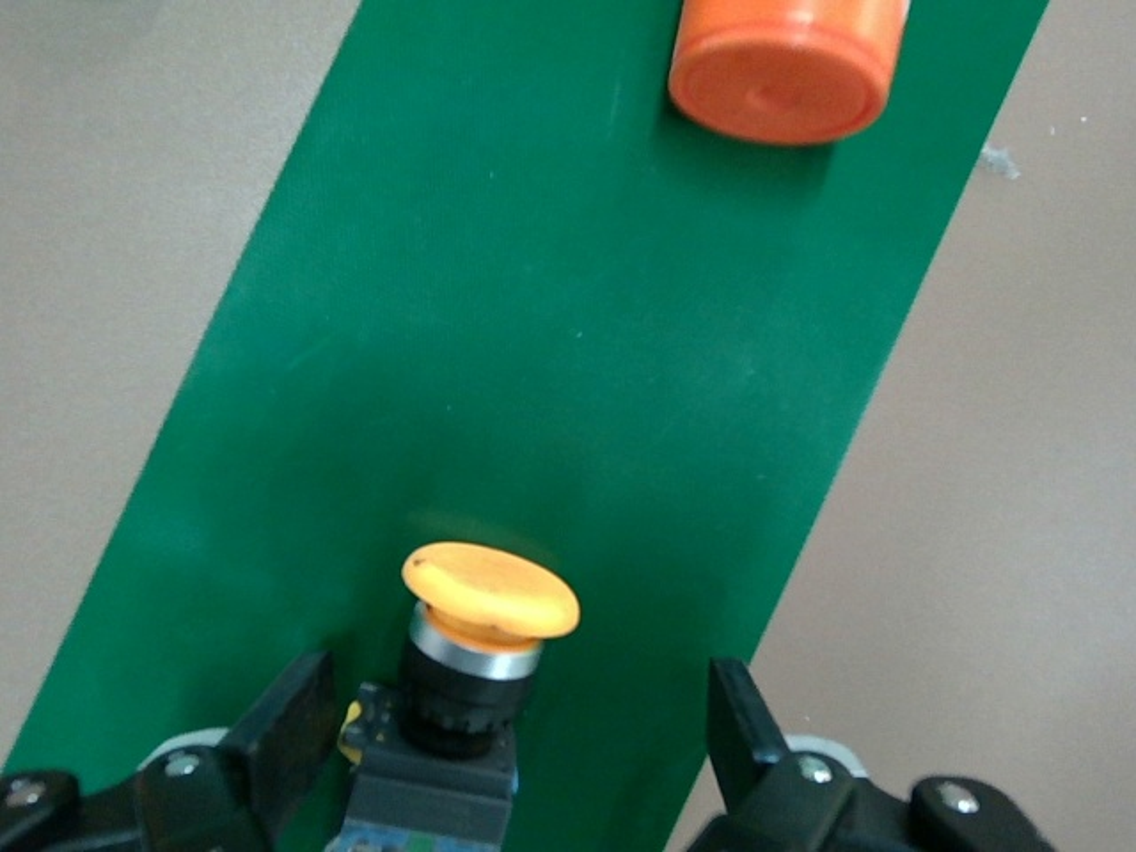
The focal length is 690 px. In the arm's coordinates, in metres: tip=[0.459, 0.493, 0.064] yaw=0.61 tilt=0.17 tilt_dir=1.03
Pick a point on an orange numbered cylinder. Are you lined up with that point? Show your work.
Orange numbered cylinder: at (778, 71)
Going straight down, the gripper lands at: (527, 678)
Gap right in the image ≈ 0.050 m
Gap up in the image ≈ 0.132 m
Image right, in the arm's axes = (cos(yaw), sin(yaw)) = (cos(0.61), sin(0.61)) = (0.820, 0.573)
Image up, in the arm's axes = (-sin(yaw), cos(yaw)) = (-0.573, 0.820)
Move = gap right * image right + gap up * image up = 0.050 * (0.820, 0.573) + 0.132 * (-0.573, 0.820) = (-0.035, 0.137) m
New position = tip + move = (0.459, 0.493) + (-0.035, 0.137) = (0.424, 0.630) m
Length of the move = sqrt((-0.035)^2 + 0.137^2) = 0.141 m
Lined up (within 0.02 m)? 0.141 >= 0.02, so no
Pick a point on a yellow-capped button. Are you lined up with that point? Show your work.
Yellow-capped button: at (487, 595)
Going straight down, the gripper lands at: (527, 678)
Gap right in the image ≈ -0.010 m
Gap up in the image ≈ 0.028 m
Image right, in the arm's axes = (cos(yaw), sin(yaw)) = (cos(0.61), sin(0.61)) = (0.820, 0.573)
Image up, in the arm's axes = (-sin(yaw), cos(yaw)) = (-0.573, 0.820)
Move = gap right * image right + gap up * image up = -0.010 * (0.820, 0.573) + 0.028 * (-0.573, 0.820) = (-0.024, 0.017) m
New position = tip + move = (0.459, 0.493) + (-0.024, 0.017) = (0.435, 0.510) m
Length of the move = sqrt((-0.024)^2 + 0.017^2) = 0.029 m
Lined up (within 0.02 m)? 0.029 >= 0.02, so no
